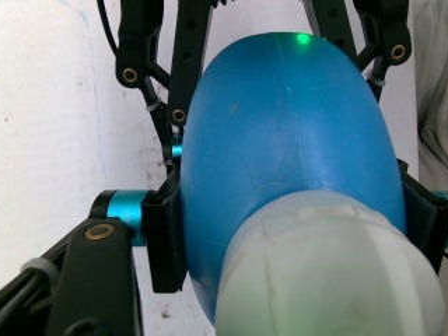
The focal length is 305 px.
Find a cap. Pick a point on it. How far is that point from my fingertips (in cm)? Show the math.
Where the fingertips would meet: pixel (282, 188), depth ≈ 11.4 cm
Cap: pixel (331, 273), depth ≈ 5.1 cm
Ahead = object depth − fingertip depth = 5.1 − 11.4 = -6.3 cm
Right of the fingertips ≈ 0.3 cm
Down from the fingertips ≈ 1.0 cm
Distance = √(ahead² + right² + down²) = √((-6.3)² + 0.3² + 1.0²) = 6.4 cm
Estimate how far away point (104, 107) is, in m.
0.27
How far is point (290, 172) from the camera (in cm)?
7.3
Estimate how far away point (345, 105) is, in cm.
8.0
